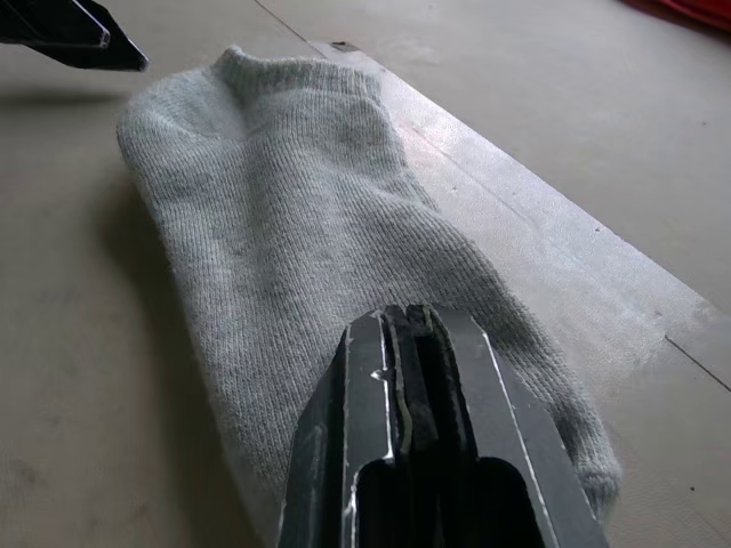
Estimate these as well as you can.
### Now determine: the spot at pixel [104, 33] or the spot at pixel [402, 353], which is farther from the camera? Answer in a sentence.
The spot at pixel [104, 33] is further.

### Does the spot at pixel [640, 335] fall at a range of less than 5.6 centimeters from the camera? Answer yes or no.
No.

### What distance separates the spot at pixel [314, 131] from the camera? [centimetres] Tell me briefly.
Approximately 14.6 centimeters.

